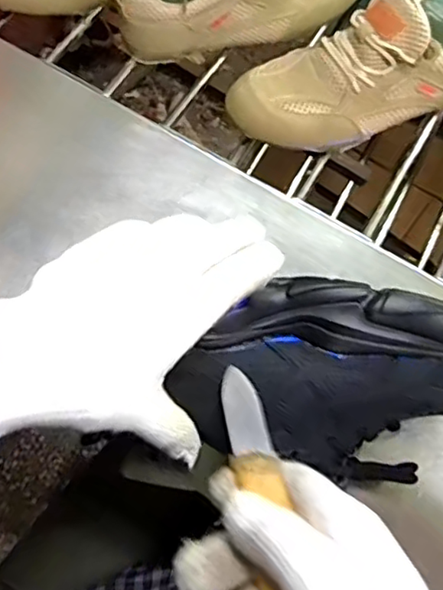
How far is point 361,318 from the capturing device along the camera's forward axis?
39.1 cm

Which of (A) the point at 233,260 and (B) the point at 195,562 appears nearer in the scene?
(B) the point at 195,562

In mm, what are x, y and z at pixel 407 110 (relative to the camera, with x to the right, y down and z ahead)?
(173, -175, 573)

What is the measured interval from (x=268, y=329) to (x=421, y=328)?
0.09 m

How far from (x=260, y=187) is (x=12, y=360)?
0.28m

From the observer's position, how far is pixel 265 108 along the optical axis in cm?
52.8

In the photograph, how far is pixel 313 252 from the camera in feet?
1.67

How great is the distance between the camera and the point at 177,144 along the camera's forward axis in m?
0.53

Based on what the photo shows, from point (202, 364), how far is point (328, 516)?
0.11 m

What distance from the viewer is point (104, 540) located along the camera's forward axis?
607 mm

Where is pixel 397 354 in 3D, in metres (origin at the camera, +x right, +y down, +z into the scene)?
(0.106, 0.034, 0.399)

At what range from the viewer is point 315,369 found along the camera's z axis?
0.39 m

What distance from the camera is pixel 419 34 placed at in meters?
0.50

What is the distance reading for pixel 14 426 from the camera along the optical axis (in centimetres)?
31.5

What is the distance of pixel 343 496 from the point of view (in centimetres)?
34.0

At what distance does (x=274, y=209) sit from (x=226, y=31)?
0.19 m

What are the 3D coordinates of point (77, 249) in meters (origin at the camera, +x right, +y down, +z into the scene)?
(-0.086, -0.028, 0.358)

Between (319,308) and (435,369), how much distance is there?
7.6 cm
